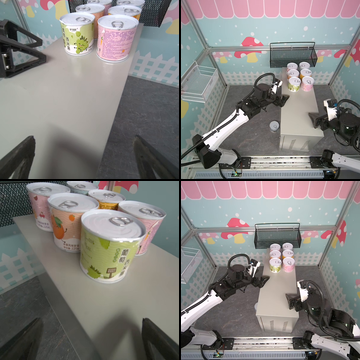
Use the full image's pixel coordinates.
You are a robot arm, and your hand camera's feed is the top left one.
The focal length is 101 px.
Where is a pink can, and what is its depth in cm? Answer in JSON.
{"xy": [115, 38], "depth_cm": 17.8}
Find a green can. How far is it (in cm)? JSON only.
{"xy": [77, 33], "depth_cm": 19.9}
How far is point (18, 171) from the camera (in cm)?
7.9
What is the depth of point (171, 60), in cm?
56.5
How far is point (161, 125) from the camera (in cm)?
47.0
